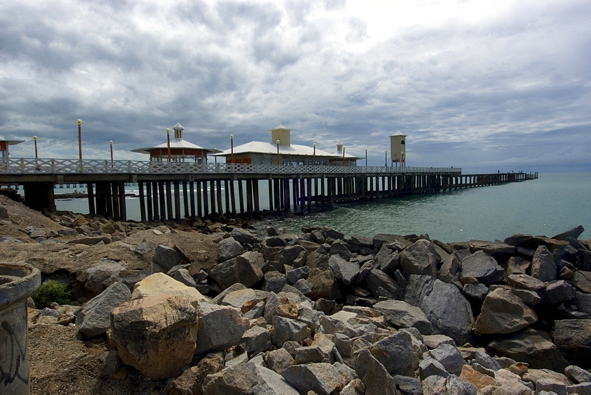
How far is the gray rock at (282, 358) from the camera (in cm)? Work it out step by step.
Edge pixels: (267, 367), (290, 354)
True size ≈ 30.2 cm
Apparent size = √((290 - 267)² + (367 - 354)²) = 26 px
Focal length ≈ 350 px
Distance from the camera = focal length · true size / apparent size = 350 · 30.2 / 26 = 406.5 cm
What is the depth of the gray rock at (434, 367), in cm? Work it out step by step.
Edge pixels: (419, 374), (449, 374)
True size ≈ 36.6 cm
Apparent size = 449 - 419 = 30 px
Distance from the camera = focal length · true size / apparent size = 350 · 36.6 / 30 = 427.0 cm
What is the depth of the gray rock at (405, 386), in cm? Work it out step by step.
Edge pixels: (393, 382), (421, 386)
True size ≈ 32.6 cm
Apparent size = √((421 - 393)² + (386 - 382)²) = 28 px
Distance from the camera = focal length · true size / apparent size = 350 · 32.6 / 28 = 407.5 cm
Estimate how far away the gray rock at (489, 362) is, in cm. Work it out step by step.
Edge pixels: (474, 354), (501, 367)
True size ≈ 42.6 cm
Apparent size = √((501 - 474)² + (367 - 354)²) = 30 px
Distance from the camera = focal length · true size / apparent size = 350 · 42.6 / 30 = 497.0 cm
